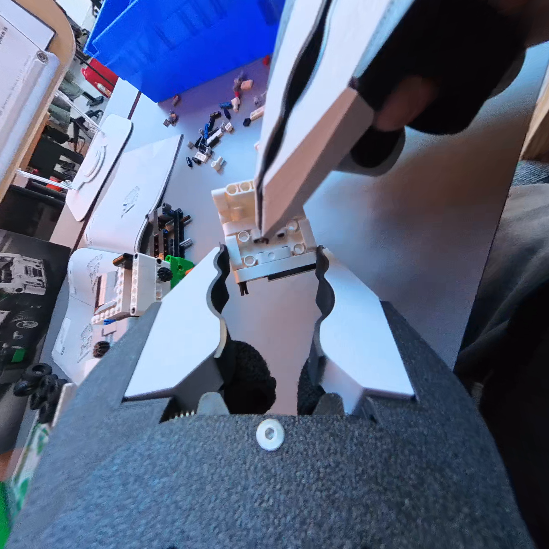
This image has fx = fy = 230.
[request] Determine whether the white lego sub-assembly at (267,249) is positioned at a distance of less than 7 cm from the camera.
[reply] Nope.
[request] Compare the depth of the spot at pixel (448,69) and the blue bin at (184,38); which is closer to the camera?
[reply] The spot at pixel (448,69).
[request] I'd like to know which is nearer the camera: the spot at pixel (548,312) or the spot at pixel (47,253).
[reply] The spot at pixel (548,312).
